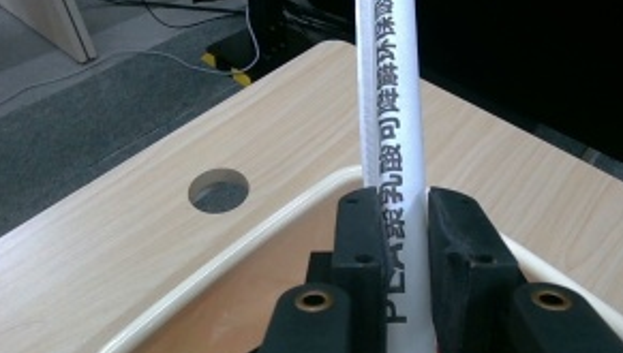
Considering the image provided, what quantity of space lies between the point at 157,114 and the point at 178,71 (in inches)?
8.46

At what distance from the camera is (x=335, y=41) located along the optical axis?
1.806ft

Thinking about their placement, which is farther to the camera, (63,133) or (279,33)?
(279,33)

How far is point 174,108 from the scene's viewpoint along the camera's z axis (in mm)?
1505

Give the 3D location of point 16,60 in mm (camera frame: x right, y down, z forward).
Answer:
(-958, -376, 1663)

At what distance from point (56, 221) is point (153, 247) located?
0.081 m

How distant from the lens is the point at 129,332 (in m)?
0.161

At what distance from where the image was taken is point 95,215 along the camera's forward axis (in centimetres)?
38.6

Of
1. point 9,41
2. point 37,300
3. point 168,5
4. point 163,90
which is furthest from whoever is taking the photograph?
point 168,5

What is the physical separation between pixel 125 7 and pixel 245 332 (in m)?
1.937

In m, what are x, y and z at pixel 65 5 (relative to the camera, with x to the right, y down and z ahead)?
(-0.742, -0.521, 1.537)

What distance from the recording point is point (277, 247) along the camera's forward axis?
0.656 ft

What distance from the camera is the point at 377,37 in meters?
0.128

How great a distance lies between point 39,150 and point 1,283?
1168 millimetres

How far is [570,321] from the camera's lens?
0.202 ft

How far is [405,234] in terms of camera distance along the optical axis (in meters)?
0.099

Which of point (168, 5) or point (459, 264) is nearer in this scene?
point (459, 264)

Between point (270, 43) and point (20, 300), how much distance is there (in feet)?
4.615

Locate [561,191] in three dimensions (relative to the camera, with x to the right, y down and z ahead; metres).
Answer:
(0.223, 0.013, 0.389)

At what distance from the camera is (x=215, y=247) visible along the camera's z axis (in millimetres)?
364

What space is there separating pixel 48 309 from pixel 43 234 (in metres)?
0.067

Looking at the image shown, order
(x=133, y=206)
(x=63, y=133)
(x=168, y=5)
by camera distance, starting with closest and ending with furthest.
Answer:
(x=133, y=206) → (x=63, y=133) → (x=168, y=5)

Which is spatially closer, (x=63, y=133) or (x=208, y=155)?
(x=208, y=155)
